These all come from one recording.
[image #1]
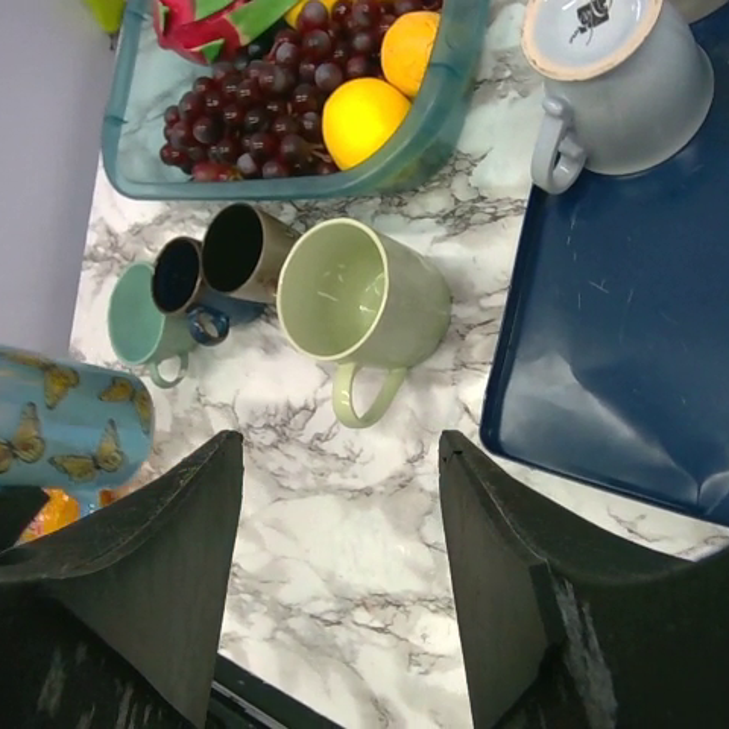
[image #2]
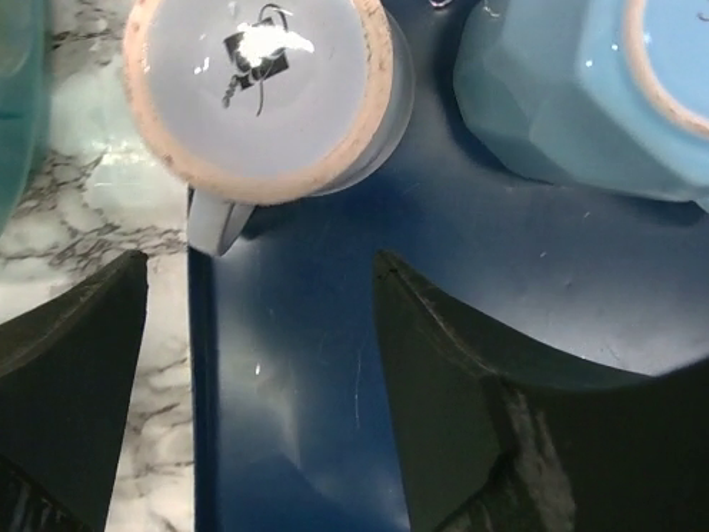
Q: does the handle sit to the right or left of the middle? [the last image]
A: left
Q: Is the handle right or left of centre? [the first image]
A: right
